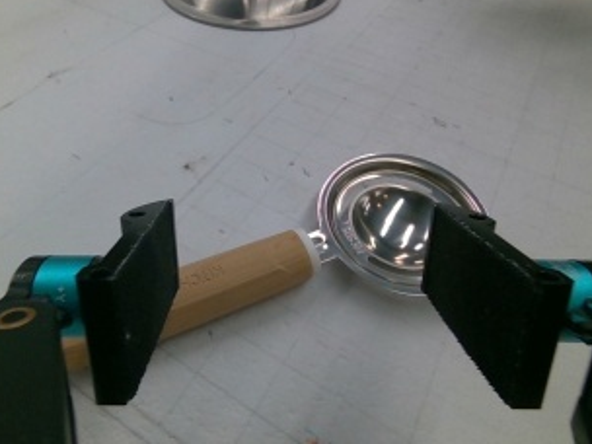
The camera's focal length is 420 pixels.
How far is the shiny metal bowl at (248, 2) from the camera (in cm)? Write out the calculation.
Actual size: about 13.2 cm
Opposite edges: (166, 2), (337, 2)
Apparent size = 337 - 166 = 171 px
Distance = focal length * actual size / apparent size = 420 * 13.2 / 171 = 32.4 cm
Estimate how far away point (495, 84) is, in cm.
27.2
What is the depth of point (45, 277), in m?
0.077
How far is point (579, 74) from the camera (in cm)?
28.5
